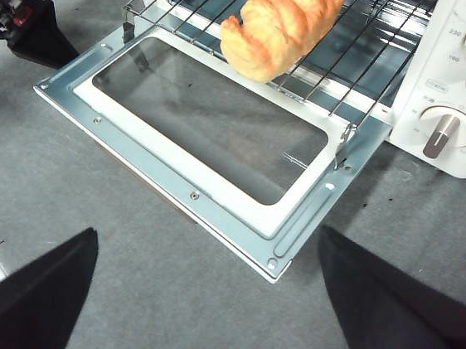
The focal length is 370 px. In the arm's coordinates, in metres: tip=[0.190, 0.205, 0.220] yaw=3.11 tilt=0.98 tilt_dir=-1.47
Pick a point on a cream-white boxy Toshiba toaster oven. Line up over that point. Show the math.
Cream-white boxy Toshiba toaster oven: at (254, 158)
Spot straight below the gripper: (257, 332)
Gap right in the image: about 0.009 m
Gap up in the image: about 0.149 m
Image right, in the arm's axes = (cos(yaw), sin(yaw)) = (cos(3.11), sin(3.11)) = (-1.000, 0.032)
Image up, in the arm's axes = (-sin(yaw), cos(yaw)) = (-0.032, -1.000)
Move = gap right * image right + gap up * image up = 0.009 * (-1.000, 0.032) + 0.149 * (-0.032, -1.000) = (-0.014, -0.149) m
Target = tip + move = (0.190, 0.205) + (-0.014, -0.149) = (0.176, 0.056) m
Distance to move = sqrt((-0.014)^2 + (-0.149)^2) = 0.150 m
Lined up already (within 0.02 m)? 0.150 >= 0.02, so no
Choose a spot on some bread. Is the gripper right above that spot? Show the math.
Bread: at (288, 17)
Spot straight below the gripper: (257, 332)
Gap right in the image: about 0.045 m
Gap up in the image: about 0.185 m
Image right, in the arm's axes = (cos(yaw), sin(yaw)) = (cos(3.11), sin(3.11)) = (-1.000, 0.032)
Image up, in the arm's axes = (-sin(yaw), cos(yaw)) = (-0.032, -1.000)
Move = gap right * image right + gap up * image up = 0.045 * (-1.000, 0.032) + 0.185 * (-0.032, -1.000) = (-0.051, -0.184) m
Target = tip + move = (0.190, 0.205) + (-0.051, -0.184) = (0.139, 0.021) m
Distance to move = sqrt((-0.051)^2 + (-0.184)^2) = 0.191 m
Lined up (within 0.02 m)? 0.191 >= 0.02, so no
